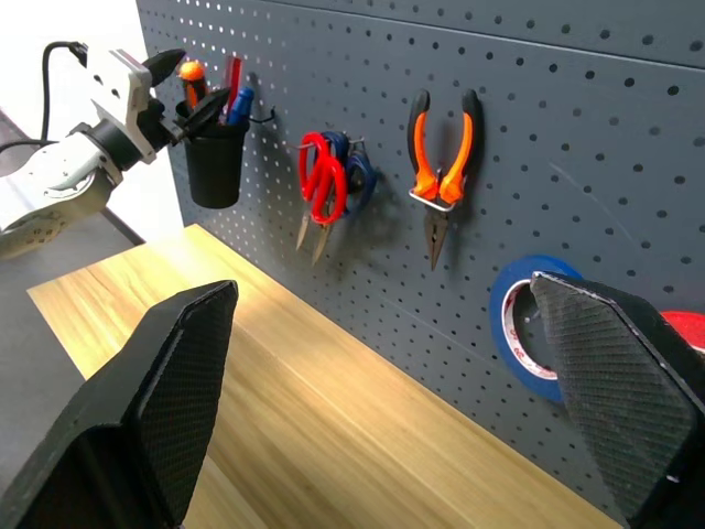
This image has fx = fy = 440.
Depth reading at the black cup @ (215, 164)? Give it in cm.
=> 50.1
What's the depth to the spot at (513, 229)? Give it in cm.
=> 36.6
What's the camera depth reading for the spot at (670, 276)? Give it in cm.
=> 29.9
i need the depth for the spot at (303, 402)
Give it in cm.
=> 52.2
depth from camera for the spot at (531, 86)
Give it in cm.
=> 31.1
